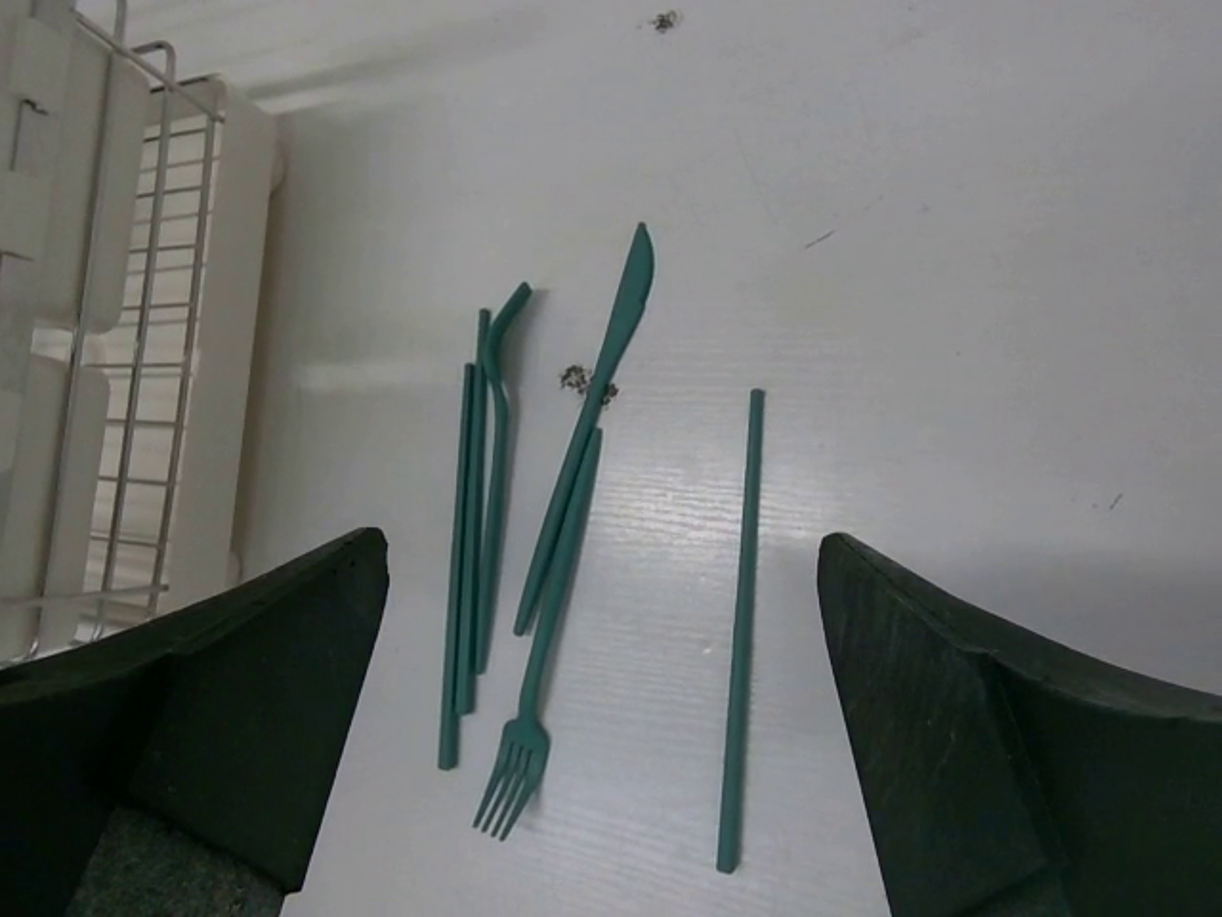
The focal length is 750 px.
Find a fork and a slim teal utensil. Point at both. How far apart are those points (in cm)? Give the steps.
Fork: pixel (520, 765), depth ≈ 32.6 cm
Slim teal utensil: pixel (638, 272), depth ≈ 32.8 cm
Gap across the image ≈ 22.1 cm
Depth gap = 32.8 - 32.6 = 0.2 cm
Total distance = sqrt(gap across the image^2 + depth gap^2) = sqrt(22.1^2 + 0.2^2) = 22.1 cm
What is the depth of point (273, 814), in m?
0.104
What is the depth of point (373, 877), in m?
0.353
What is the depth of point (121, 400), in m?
0.352
